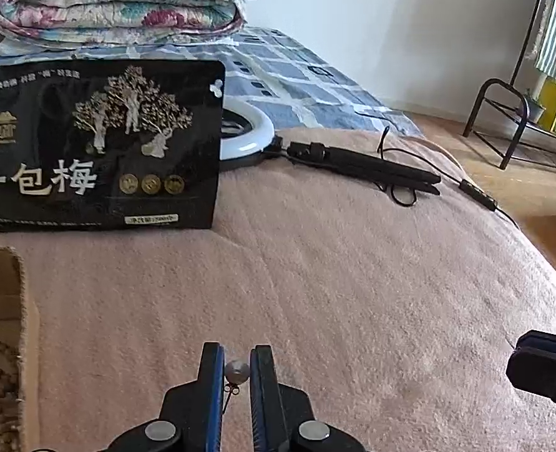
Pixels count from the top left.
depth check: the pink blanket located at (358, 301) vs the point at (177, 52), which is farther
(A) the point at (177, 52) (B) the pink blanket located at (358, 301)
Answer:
A
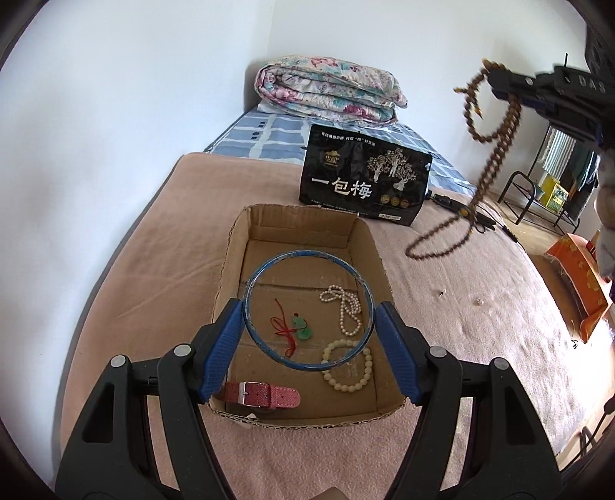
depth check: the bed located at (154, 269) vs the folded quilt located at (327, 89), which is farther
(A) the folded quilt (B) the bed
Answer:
A
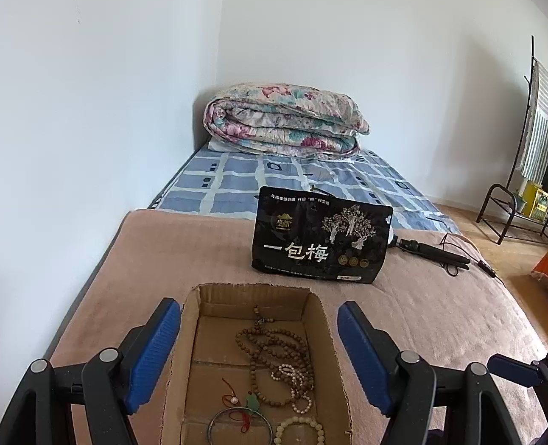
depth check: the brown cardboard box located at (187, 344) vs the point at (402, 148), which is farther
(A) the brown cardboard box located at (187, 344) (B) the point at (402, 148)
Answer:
B
